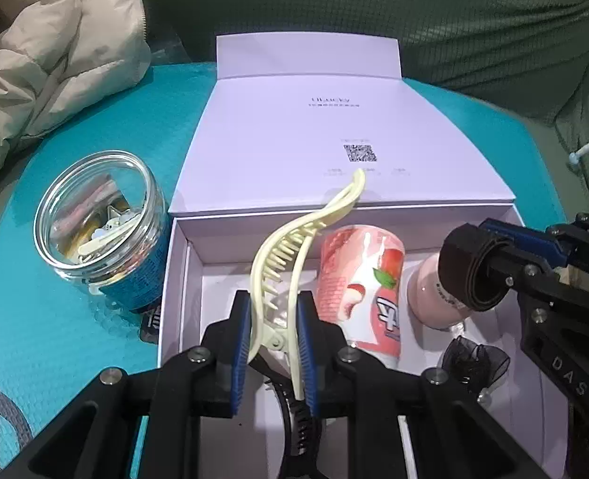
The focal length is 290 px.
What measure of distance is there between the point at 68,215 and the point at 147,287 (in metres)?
0.063

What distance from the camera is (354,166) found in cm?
16.7

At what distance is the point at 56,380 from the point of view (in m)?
0.137

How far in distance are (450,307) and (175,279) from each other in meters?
0.156

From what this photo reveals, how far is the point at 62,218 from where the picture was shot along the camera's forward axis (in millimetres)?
122

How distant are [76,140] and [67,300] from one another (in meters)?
0.191

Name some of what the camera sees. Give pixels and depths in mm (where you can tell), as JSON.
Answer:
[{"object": "pale yellow hair clip", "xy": [301, 239], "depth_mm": 127}, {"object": "cream puffer jacket", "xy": [10, 41]}, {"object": "peach-printed cup", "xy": [359, 285], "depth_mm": 134}, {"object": "open white box", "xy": [330, 146], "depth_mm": 180}]

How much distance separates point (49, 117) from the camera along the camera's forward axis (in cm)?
22.9

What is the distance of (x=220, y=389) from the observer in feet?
0.232

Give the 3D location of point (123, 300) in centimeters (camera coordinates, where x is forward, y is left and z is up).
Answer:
(13.5, 9.2, -3.4)

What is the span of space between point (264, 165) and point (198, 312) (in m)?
0.097

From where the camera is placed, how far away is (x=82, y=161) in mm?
131

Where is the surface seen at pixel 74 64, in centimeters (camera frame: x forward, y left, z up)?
(21.9, 25.4, 20.3)

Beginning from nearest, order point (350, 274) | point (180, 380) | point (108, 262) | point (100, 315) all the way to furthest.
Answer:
point (180, 380), point (108, 262), point (350, 274), point (100, 315)

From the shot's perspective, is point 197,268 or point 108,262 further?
point 197,268

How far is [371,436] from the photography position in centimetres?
5.2

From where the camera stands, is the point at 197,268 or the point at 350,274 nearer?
the point at 350,274

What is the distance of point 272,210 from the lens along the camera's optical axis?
14.5 cm
